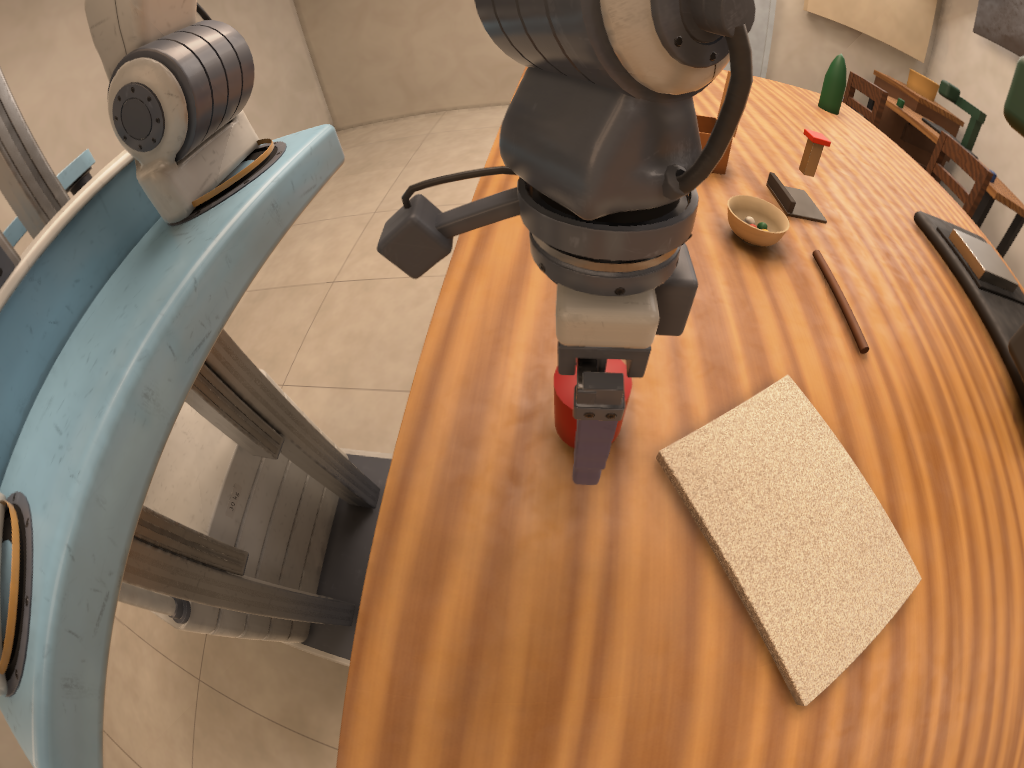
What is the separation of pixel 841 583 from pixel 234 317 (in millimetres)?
2393

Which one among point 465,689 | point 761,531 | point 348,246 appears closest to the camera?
point 465,689

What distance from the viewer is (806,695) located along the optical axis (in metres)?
0.215

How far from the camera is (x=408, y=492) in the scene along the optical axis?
15.48 inches

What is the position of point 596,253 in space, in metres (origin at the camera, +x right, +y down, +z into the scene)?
(0.028, -0.043, 0.128)

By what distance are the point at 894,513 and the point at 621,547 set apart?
1.119ft

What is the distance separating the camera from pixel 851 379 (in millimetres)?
403

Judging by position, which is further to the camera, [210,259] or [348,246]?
[348,246]

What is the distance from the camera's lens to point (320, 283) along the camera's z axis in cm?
180.5

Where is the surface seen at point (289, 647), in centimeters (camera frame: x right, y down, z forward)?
(-67.0, 79.4, 91.3)

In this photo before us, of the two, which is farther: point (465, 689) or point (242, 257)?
point (465, 689)

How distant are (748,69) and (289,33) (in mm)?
4114

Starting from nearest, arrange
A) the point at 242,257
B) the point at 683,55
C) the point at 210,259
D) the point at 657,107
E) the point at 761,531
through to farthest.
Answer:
the point at 683,55 → the point at 657,107 → the point at 210,259 → the point at 242,257 → the point at 761,531

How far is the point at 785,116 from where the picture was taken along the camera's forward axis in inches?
37.22

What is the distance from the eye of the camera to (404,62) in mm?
2680

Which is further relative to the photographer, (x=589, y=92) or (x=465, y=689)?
(x=465, y=689)

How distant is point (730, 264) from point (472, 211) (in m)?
0.530

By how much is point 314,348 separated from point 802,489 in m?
1.686

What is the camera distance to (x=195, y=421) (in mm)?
641

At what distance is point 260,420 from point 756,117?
150.3cm

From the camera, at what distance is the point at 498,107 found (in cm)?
298.9

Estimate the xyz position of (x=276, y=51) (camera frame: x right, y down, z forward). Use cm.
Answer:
(-192.8, -272.3, 212.4)

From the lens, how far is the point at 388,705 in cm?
27.4
